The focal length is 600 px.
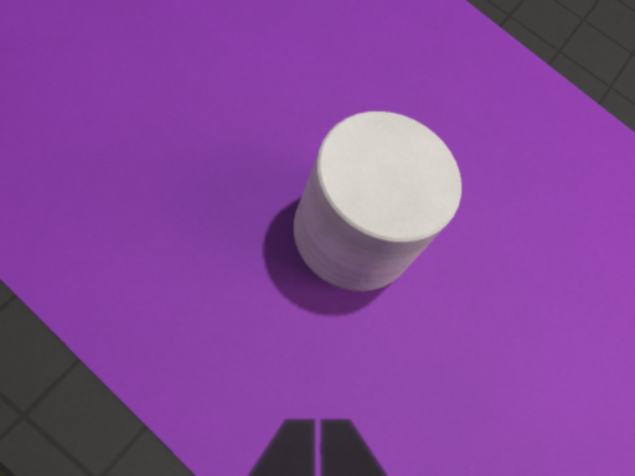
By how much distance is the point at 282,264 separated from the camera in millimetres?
245

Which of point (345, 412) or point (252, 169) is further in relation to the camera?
point (252, 169)

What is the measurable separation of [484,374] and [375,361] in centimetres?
4.6

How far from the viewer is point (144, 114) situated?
0.26 m

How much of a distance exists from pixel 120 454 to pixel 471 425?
13.1cm

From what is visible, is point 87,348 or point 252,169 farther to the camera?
point 252,169

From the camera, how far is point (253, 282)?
240 millimetres

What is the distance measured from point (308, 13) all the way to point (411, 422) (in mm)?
204

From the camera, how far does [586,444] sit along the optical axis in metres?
0.24

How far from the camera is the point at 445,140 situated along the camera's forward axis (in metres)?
0.29

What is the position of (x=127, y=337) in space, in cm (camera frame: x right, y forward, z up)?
(-7.0, 22.1, -3.7)

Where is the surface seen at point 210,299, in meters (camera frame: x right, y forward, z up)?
(-0.042, 0.233, -0.024)

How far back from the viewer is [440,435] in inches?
9.02

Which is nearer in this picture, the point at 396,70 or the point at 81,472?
the point at 81,472

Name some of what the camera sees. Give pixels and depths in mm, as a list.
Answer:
- cylinder (375,200): 206 mm

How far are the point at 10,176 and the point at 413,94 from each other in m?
0.18

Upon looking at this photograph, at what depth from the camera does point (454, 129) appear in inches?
11.54

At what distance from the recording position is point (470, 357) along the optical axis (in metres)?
0.24
